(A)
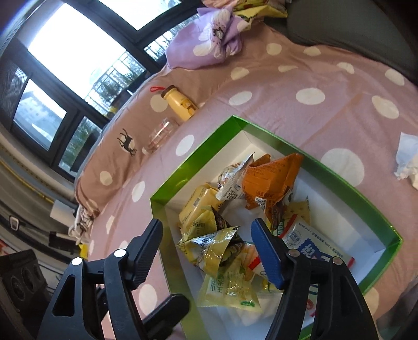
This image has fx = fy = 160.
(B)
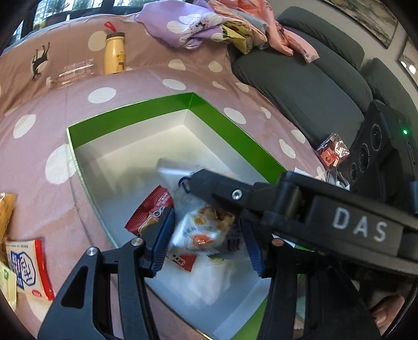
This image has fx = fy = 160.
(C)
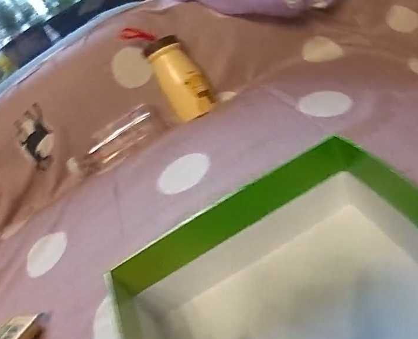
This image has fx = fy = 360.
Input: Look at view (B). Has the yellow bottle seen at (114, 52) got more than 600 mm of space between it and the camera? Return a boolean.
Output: False
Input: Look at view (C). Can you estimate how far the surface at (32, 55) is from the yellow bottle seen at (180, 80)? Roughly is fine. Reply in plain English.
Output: A string stretched from the yellow bottle seen at (180, 80) to the surface at (32, 55) would measure 883 mm.
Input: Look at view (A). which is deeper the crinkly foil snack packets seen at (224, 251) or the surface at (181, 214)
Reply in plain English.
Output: Comparing how far the crinkly foil snack packets seen at (224, 251) and the surface at (181, 214) are from the camera, the farther is the surface at (181, 214).
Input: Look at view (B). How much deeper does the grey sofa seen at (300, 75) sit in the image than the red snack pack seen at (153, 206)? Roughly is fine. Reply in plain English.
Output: The additional distance from the camera to the grey sofa seen at (300, 75), beyond the red snack pack seen at (153, 206), is 372 mm.
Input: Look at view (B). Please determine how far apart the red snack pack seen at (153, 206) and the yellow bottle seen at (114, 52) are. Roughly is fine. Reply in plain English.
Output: From the red snack pack seen at (153, 206) to the yellow bottle seen at (114, 52) it is 456 mm.
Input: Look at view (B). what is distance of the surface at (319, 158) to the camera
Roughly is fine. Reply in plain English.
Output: The surface at (319, 158) appears at a camera distance of 489 mm.
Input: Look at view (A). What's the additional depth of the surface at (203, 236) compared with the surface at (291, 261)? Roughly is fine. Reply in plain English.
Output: The surface at (203, 236) is more remote from the camera than the surface at (291, 261) by 78 mm.
